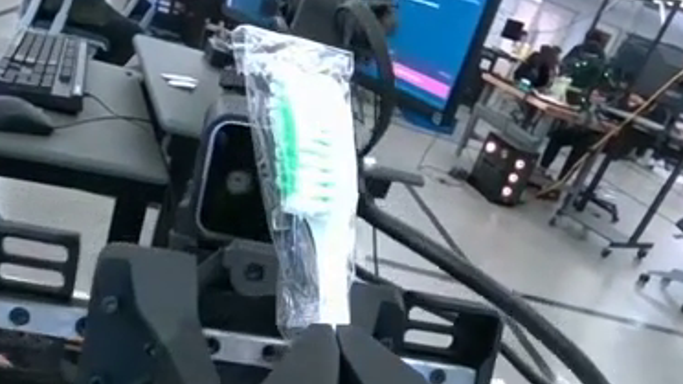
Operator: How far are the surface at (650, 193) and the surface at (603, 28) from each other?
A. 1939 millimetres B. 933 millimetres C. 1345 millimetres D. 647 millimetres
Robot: C.
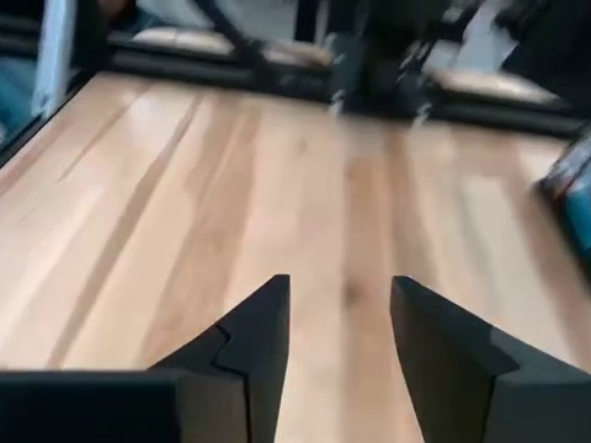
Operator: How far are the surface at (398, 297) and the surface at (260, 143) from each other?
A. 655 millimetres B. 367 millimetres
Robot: B.
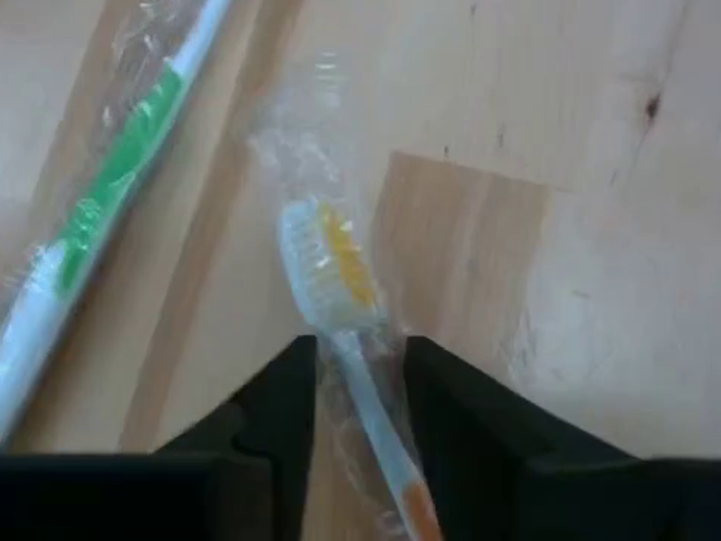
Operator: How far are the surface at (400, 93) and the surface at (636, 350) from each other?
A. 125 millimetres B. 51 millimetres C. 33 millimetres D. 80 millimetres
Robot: D.
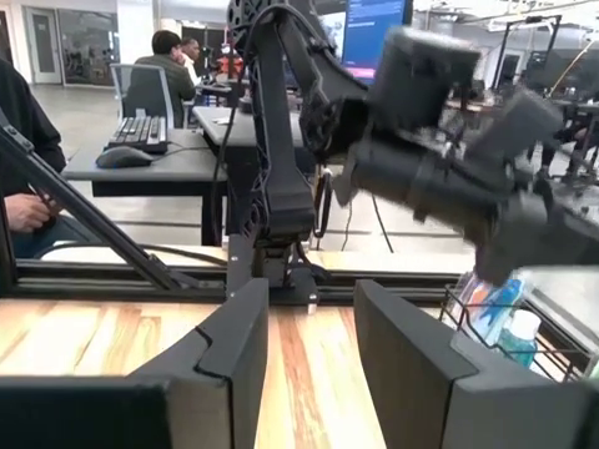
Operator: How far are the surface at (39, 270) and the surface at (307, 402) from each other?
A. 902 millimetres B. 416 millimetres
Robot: B.
